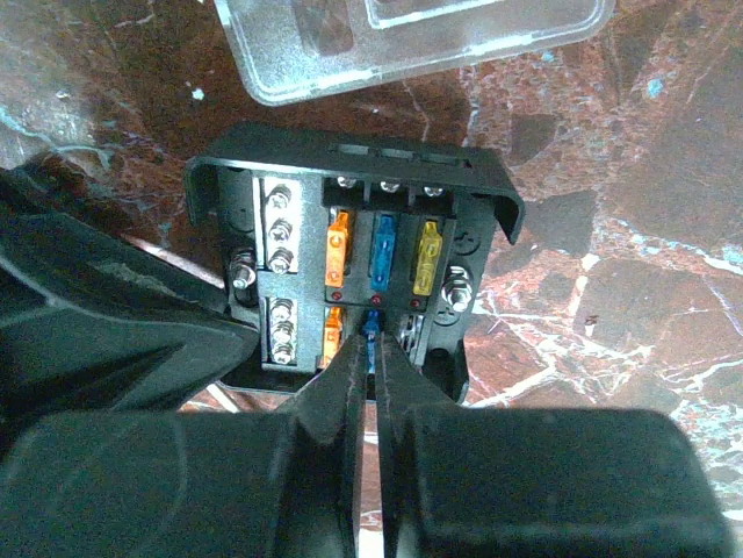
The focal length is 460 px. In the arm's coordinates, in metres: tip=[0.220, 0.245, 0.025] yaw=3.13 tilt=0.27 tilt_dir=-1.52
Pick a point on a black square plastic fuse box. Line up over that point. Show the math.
Black square plastic fuse box: pixel (360, 174)
Going straight down, the gripper lands at: (360, 288)
Gap right in the picture ≈ 0.002 m
Gap up in the picture ≈ 0.058 m
Picture right, in the arm's axes = (cos(yaw), sin(yaw)) = (cos(3.13), sin(3.13)) = (-1.000, 0.012)
Picture up, in the arm's axes = (-sin(yaw), cos(yaw)) = (-0.012, -1.000)
Move = gap right · picture right + gap up · picture up = 0.002 · (-1.000, 0.012) + 0.058 · (-0.012, -1.000) = (-0.003, -0.058) m
Target = tip + move = (0.220, 0.245) + (-0.003, -0.058) = (0.217, 0.187) m
Distance to move = √((-0.003)² + (-0.058)²) = 0.058 m
Lined up already (within 0.02 m)? 0.058 ≥ 0.02, so no
